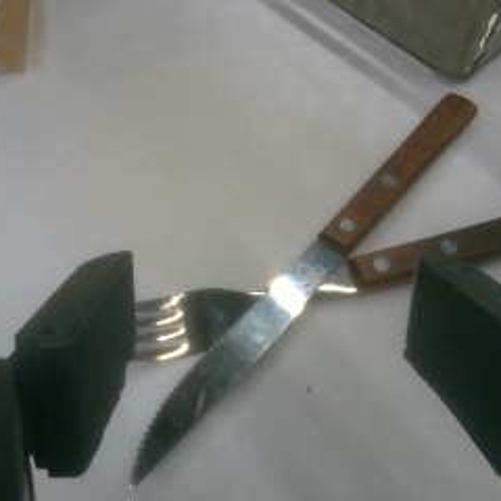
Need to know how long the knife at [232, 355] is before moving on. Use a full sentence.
The estimate for the length of the knife at [232, 355] is 20.0 cm.
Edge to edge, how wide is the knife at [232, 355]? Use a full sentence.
The real-world width of the knife at [232, 355] is close to 1.2 cm.
